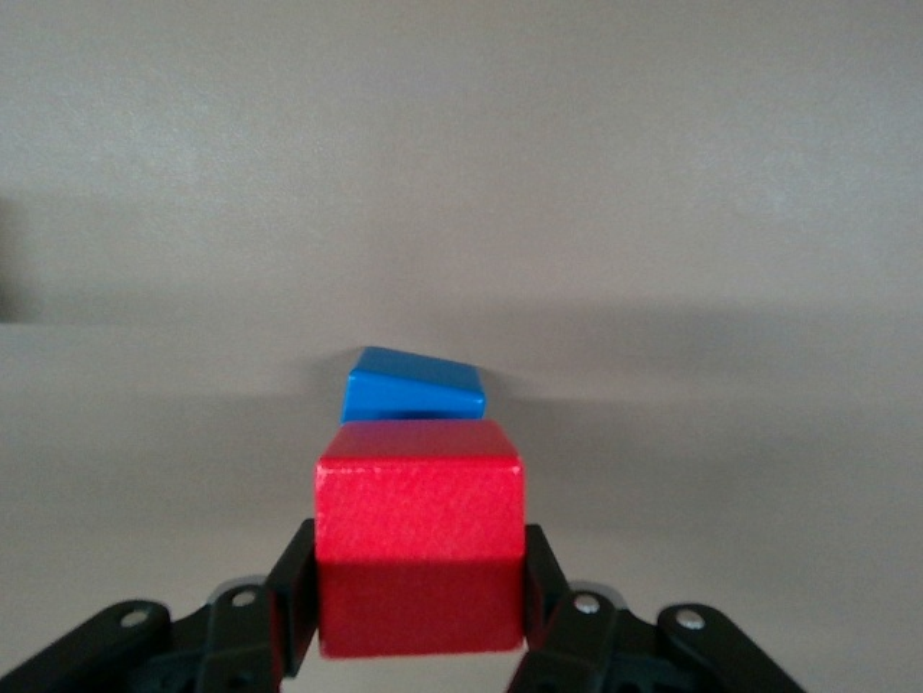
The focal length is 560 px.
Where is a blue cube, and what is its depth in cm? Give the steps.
Location: (414, 386)
Endpoints: (345, 385), (481, 381)
Span in the image = √((481 − 345)² + (385 − 381)²) = 136 px
Real span ≈ 5.2 cm
Distance = focal length × real span ÷ span in the image = 560 × 5.2 ÷ 136 = 21.4 cm
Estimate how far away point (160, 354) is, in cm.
23.3
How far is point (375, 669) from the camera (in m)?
0.26
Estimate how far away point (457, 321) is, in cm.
23.4
